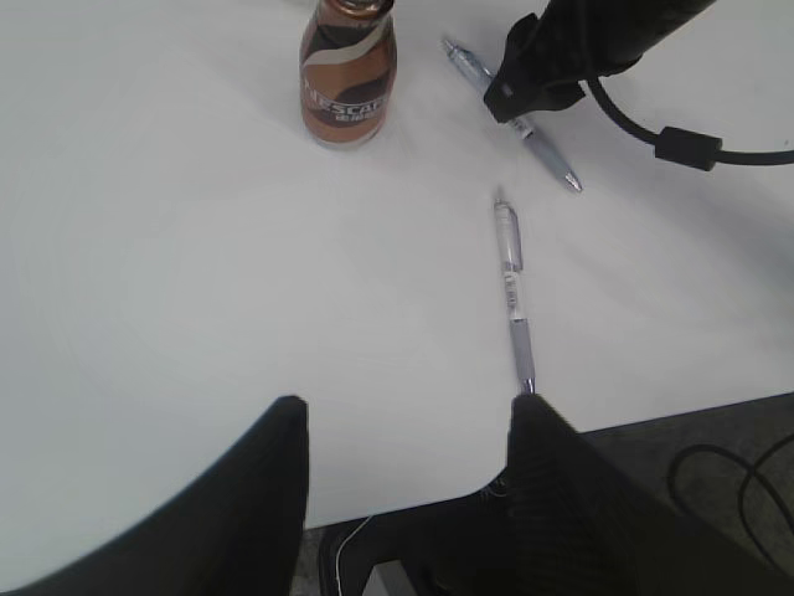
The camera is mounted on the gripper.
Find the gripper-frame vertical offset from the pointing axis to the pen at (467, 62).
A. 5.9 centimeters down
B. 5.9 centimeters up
B. 5.9 centimeters up
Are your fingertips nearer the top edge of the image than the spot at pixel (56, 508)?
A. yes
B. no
A. yes
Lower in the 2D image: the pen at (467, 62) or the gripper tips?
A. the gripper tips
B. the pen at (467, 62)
A. the gripper tips
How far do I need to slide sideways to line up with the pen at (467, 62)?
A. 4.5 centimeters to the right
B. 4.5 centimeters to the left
A. 4.5 centimeters to the right
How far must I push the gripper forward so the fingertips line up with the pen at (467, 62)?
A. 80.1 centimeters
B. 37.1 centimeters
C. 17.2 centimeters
B. 37.1 centimeters
